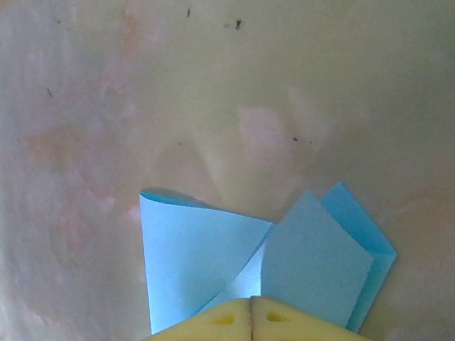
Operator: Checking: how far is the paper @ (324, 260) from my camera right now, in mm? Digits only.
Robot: 78
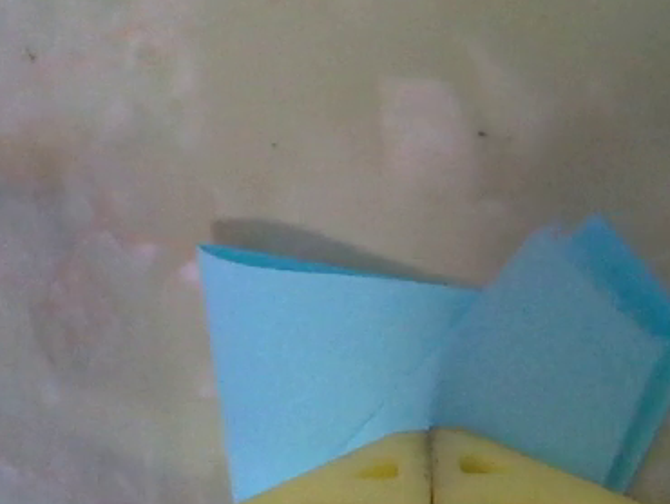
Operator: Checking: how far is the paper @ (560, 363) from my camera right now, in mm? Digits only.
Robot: 79
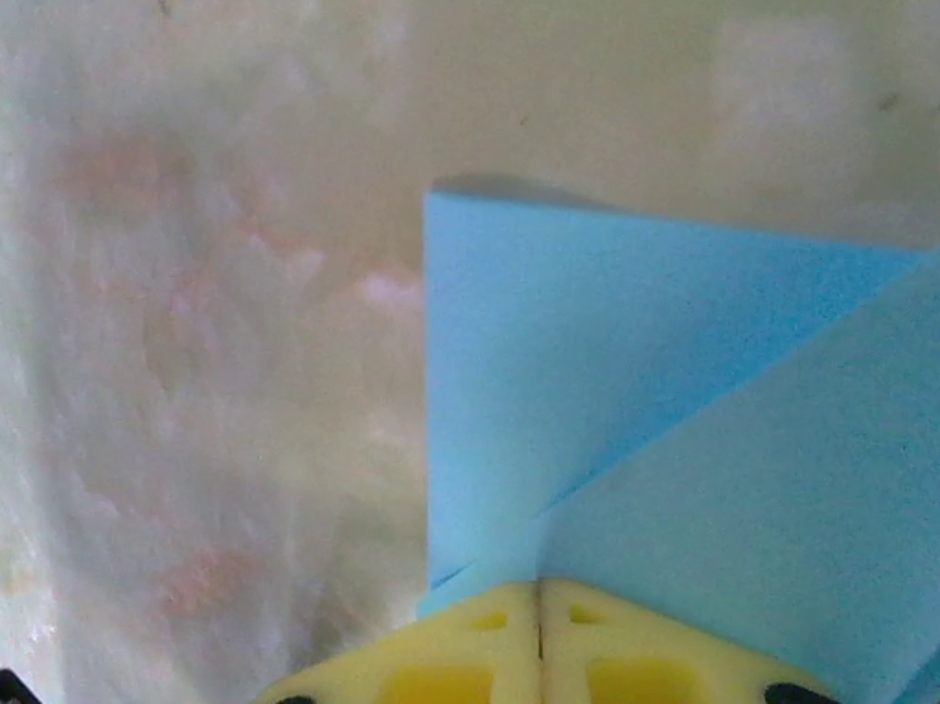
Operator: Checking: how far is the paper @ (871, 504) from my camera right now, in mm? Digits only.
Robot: 65
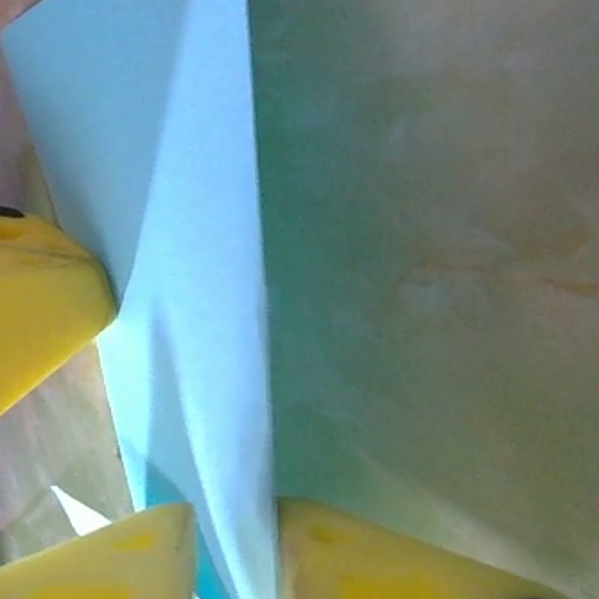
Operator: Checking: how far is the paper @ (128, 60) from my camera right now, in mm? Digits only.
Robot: 119
